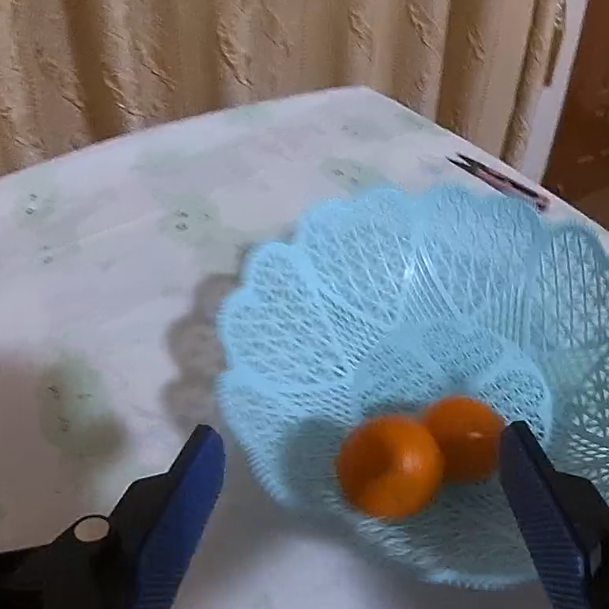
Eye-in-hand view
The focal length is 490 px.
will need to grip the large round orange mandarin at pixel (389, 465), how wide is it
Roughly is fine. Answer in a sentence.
The large round orange mandarin at pixel (389, 465) measures 37 mm across.

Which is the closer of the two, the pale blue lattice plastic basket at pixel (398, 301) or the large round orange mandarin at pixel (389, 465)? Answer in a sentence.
Of the pale blue lattice plastic basket at pixel (398, 301) and the large round orange mandarin at pixel (389, 465), nearest the camera position is the large round orange mandarin.

